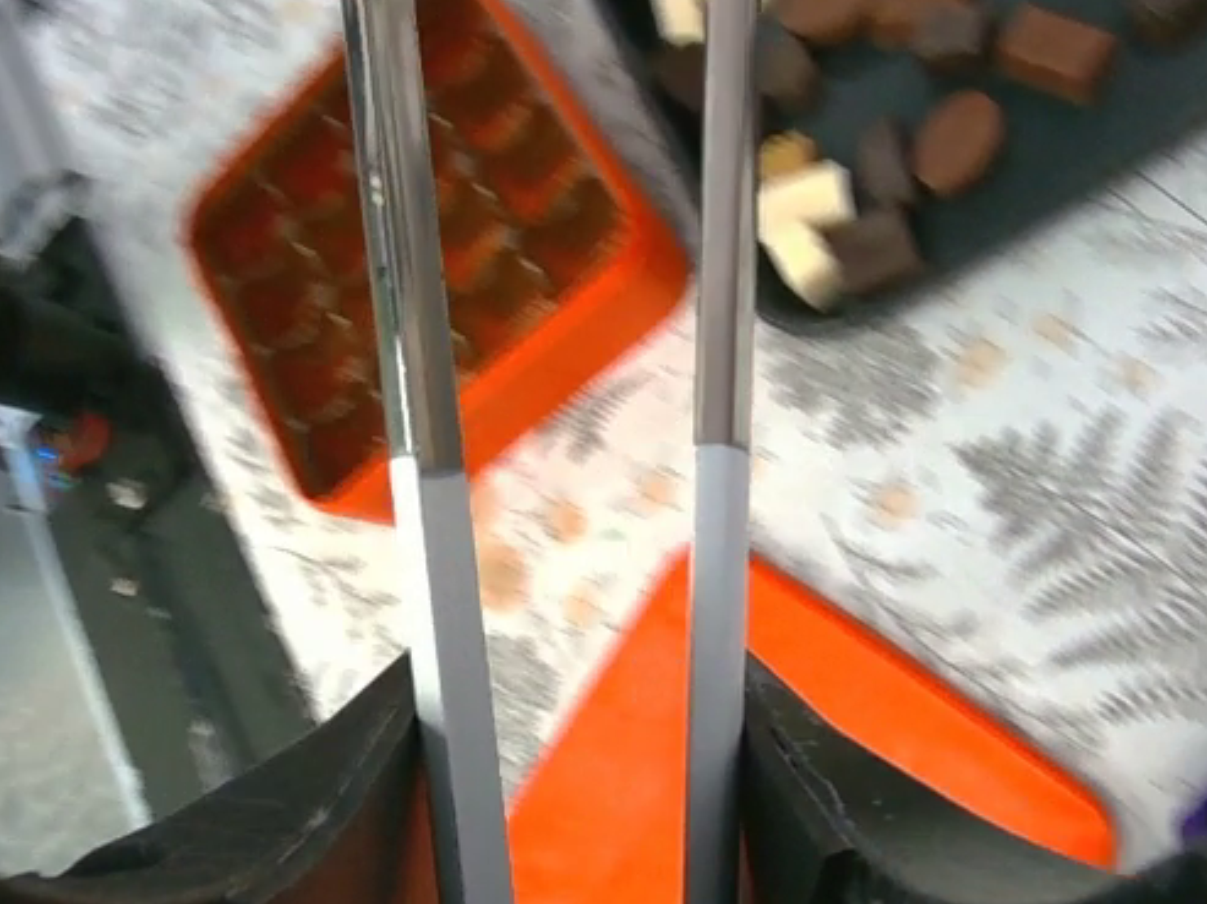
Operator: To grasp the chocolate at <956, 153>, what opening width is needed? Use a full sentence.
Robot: For the chocolate at <956, 153>, the width is 1.4 inches.
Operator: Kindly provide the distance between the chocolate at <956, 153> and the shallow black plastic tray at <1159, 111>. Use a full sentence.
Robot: The distance of the chocolate at <956, 153> from the shallow black plastic tray at <1159, 111> is about 2.7 inches.
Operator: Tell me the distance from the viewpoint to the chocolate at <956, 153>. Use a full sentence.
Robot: The range from the camera to the chocolate at <956, 153> is 14.7 inches.
